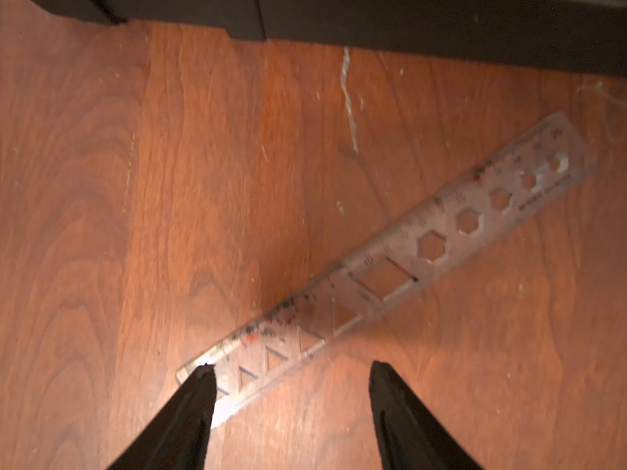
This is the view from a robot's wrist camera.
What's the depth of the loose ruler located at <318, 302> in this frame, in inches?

Somewhere near 5.0 in.

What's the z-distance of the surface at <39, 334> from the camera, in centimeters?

It's about 12.1 cm away.

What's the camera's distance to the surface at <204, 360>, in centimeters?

Around 12.5 cm.

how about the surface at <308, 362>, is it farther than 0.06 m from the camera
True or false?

True

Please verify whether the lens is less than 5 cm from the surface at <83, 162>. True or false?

False

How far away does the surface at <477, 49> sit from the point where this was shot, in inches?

Looks like 4.3 in.

